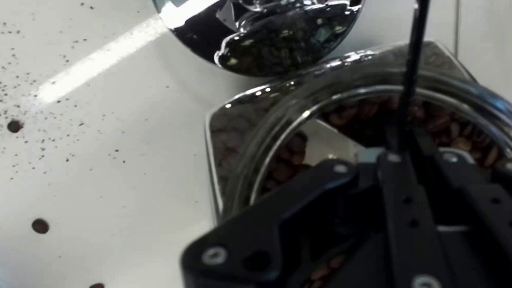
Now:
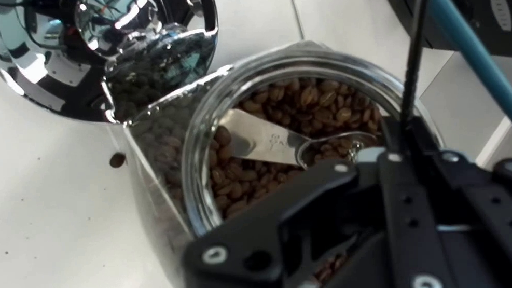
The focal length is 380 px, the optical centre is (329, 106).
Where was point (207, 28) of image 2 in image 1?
[351, 2]
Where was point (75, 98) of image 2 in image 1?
[211, 40]
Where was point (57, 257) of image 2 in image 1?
[164, 181]
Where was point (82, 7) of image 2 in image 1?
out of view
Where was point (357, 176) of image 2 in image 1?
on the gripper
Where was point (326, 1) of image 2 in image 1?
out of view
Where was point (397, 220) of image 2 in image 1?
on the gripper
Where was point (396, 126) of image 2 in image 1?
on the gripper
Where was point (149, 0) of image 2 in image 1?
out of view
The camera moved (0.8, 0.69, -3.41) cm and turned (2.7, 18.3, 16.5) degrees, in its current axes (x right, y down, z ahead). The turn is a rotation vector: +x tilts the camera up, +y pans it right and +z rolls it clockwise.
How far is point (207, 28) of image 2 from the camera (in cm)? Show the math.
In image 1: (351, 2)
Lens distortion: small
Without the rotation = (351, 2) rotated by (-2.7, -18.3, -16.5) degrees = (200, 33)
Shift in x = 200 - 207 = -7 px, too small to triangulate
Depth by eye ≈ 26.3 cm
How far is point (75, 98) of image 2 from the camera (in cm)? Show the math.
In image 1: (211, 40)
Lens distortion: small
Without the rotation = (211, 40) rotated by (-2.7, -18.3, -16.5) degrees = (45, 110)
Shift in x = 45 - 75 = -30 px
Pixels from centre = 45 - 329 = -284 px
Depth = (focal length · move right - pixels from centre · move ahead) / shift = (380 · 0.8 - (-284) · (-3.41)) / (-30) = (304 - 968.44) / (-30) = -664.44 / (-30) = 22.1 cm
